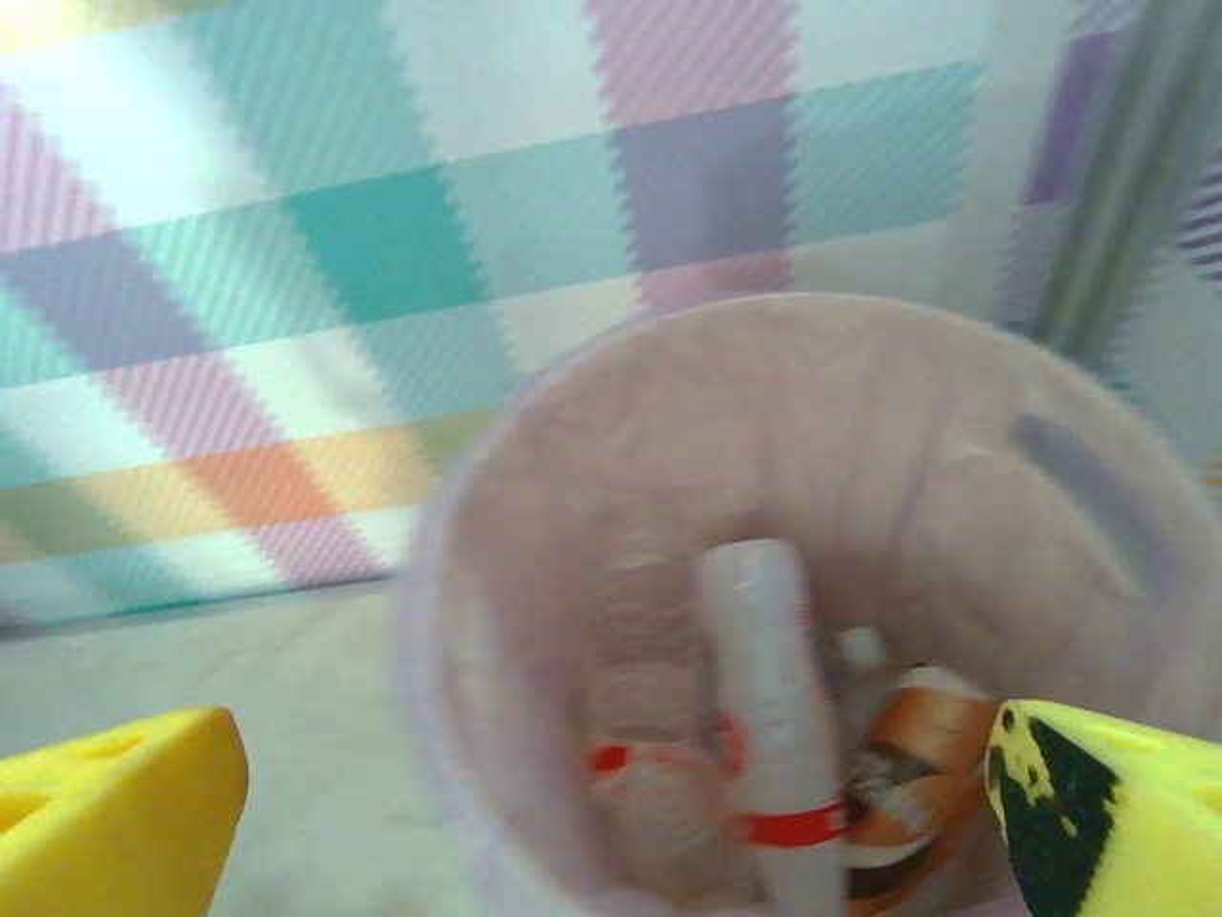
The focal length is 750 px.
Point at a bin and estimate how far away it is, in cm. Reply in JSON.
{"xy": [974, 501], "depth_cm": 34.9}
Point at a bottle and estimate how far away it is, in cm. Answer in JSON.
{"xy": [749, 581], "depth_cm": 37.7}
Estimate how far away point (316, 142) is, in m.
0.361
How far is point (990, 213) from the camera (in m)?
0.411
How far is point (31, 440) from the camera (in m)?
0.510
